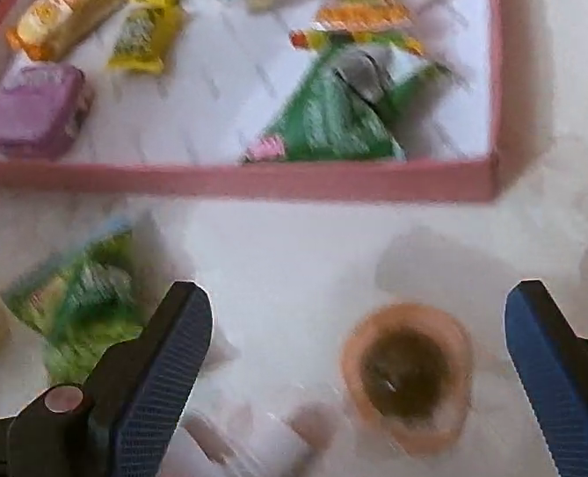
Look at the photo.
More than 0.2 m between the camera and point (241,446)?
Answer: Nope.
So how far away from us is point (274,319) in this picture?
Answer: 0.181 m.
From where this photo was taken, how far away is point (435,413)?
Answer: 0.154 m.
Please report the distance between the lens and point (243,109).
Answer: 0.219 m.
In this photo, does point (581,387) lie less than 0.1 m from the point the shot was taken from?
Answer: Yep.
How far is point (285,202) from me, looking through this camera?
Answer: 0.197 m.
